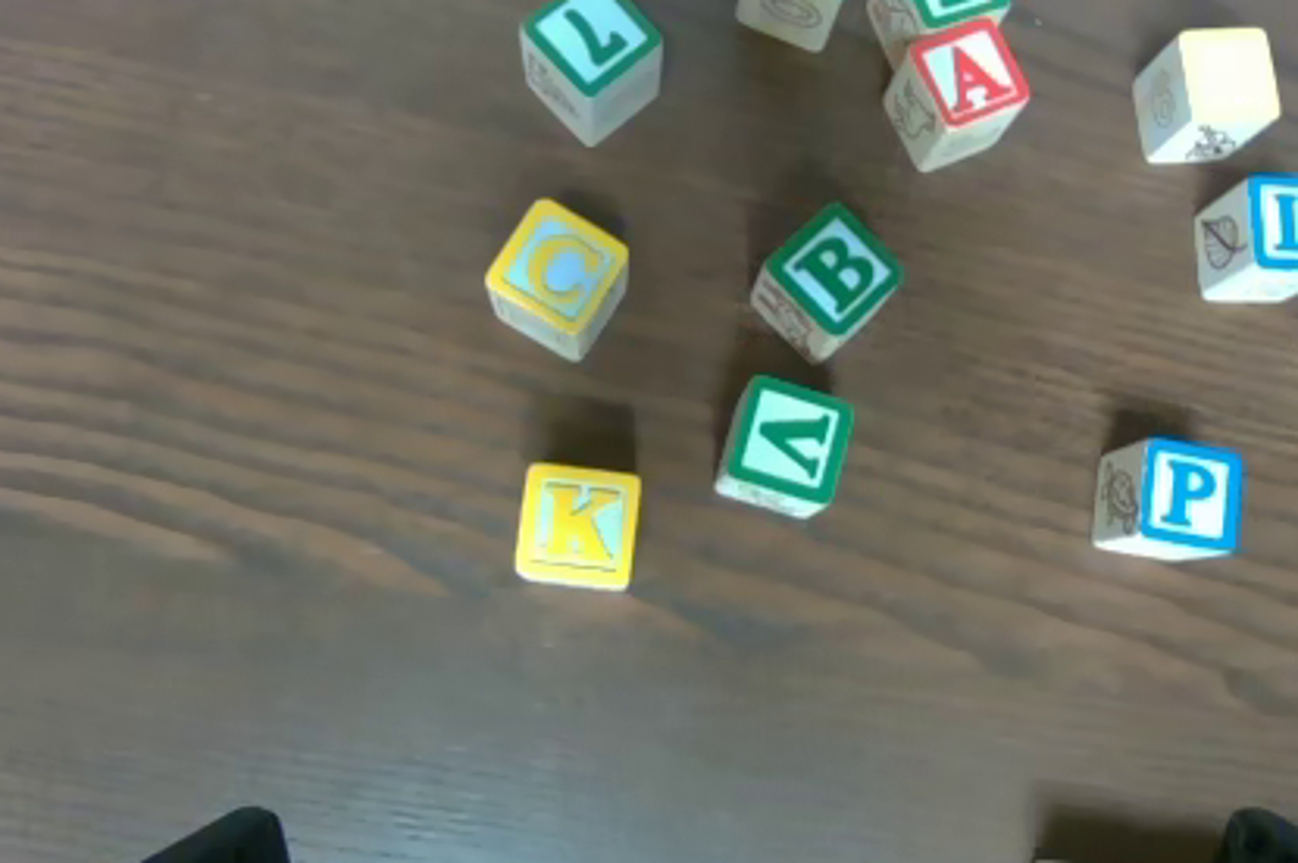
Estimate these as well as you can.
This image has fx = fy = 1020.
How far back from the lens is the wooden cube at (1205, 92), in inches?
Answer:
about 12.2 inches
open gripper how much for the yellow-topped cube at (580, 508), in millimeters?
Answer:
about 29 millimeters
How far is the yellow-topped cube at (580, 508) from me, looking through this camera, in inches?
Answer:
about 10.6 inches
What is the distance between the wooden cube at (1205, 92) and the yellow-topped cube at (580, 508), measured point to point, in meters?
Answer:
about 0.229 meters
